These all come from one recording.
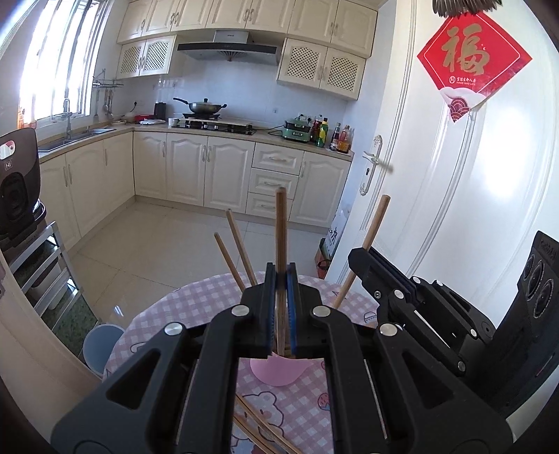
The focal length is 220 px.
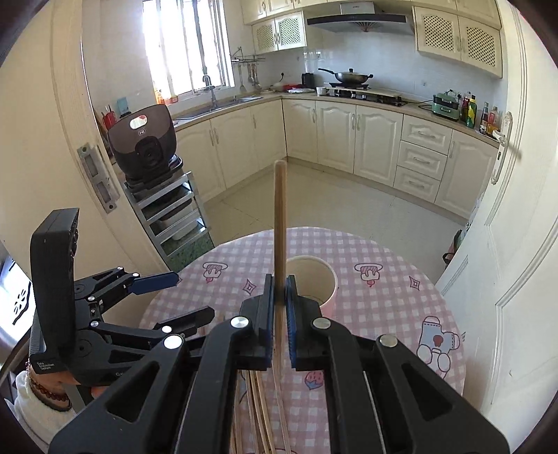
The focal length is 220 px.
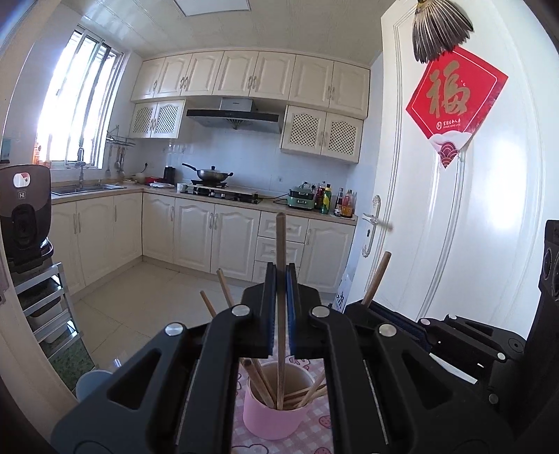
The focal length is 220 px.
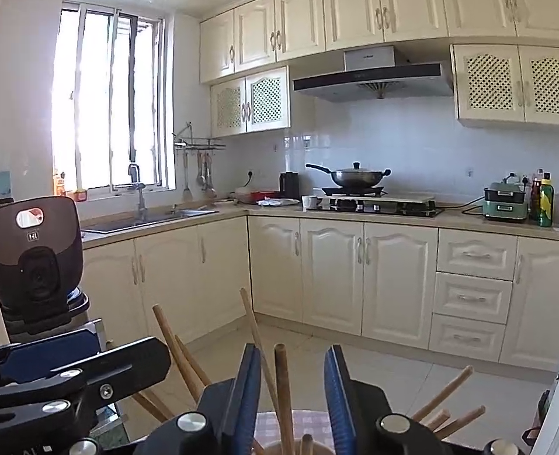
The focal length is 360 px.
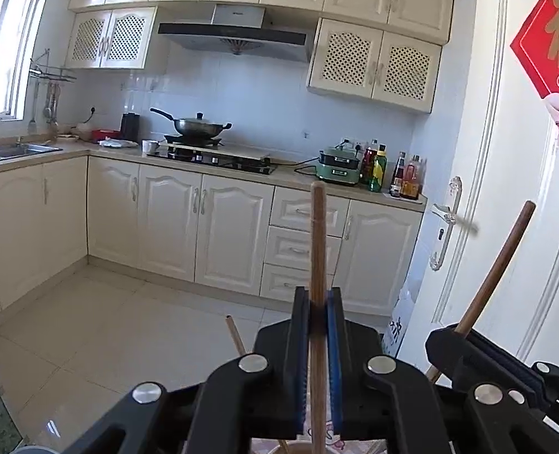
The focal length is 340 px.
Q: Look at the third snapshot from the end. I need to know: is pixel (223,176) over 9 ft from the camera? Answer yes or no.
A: no
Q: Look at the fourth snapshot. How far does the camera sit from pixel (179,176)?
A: approximately 8.4 ft
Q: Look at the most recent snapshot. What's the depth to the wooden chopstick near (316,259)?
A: approximately 0.4 ft
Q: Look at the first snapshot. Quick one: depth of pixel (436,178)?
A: approximately 1.5 ft
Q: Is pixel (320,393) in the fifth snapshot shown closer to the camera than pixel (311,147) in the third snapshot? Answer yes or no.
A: yes
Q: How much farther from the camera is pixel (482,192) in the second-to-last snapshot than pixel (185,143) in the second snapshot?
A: 1.8 ft
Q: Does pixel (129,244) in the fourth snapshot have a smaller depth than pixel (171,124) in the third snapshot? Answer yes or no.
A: yes
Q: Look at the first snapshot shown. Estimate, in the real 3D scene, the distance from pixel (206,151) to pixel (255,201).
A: approximately 2.0 ft
